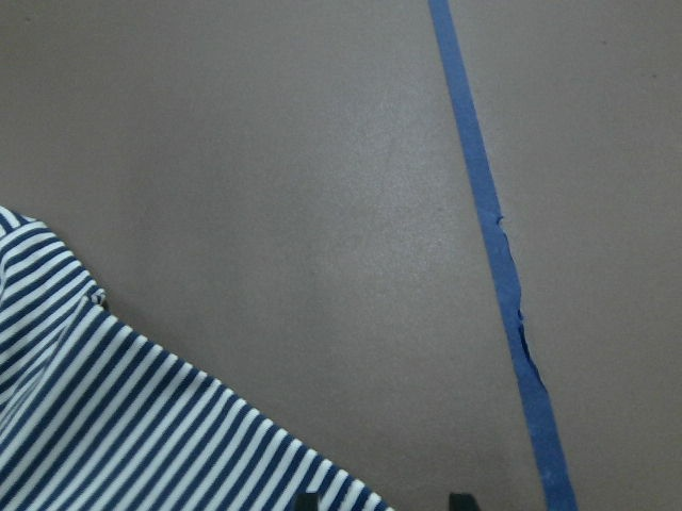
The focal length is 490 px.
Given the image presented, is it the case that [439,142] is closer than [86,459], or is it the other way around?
[86,459]

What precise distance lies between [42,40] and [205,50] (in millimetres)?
87

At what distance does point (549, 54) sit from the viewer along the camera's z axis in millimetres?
240

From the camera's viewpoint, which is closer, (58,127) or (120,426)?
(120,426)

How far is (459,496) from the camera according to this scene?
0.543 feet

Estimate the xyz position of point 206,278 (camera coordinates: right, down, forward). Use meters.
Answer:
(-0.055, 0.010, 0.200)

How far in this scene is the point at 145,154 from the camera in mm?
225

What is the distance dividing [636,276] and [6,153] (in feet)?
0.917

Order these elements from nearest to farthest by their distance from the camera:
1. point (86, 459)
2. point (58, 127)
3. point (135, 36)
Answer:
point (86, 459) → point (58, 127) → point (135, 36)

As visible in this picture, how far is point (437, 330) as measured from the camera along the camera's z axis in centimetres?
18.8

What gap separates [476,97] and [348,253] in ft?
0.327

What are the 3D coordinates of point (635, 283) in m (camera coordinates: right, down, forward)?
(0.115, 0.012, 0.193)

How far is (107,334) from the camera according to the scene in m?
0.177

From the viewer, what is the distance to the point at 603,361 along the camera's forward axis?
0.182 metres

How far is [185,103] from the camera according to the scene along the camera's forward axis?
0.773 ft

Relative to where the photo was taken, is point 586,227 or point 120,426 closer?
point 120,426

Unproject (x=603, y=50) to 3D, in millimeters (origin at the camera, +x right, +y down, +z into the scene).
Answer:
(128, -100, 241)

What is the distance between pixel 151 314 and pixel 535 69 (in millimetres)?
207

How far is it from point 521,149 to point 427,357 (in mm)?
104

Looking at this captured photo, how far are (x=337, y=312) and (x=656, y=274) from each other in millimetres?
127

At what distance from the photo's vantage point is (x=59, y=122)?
0.234m

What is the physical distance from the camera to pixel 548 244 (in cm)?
20.1

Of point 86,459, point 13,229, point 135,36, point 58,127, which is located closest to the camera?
point 86,459
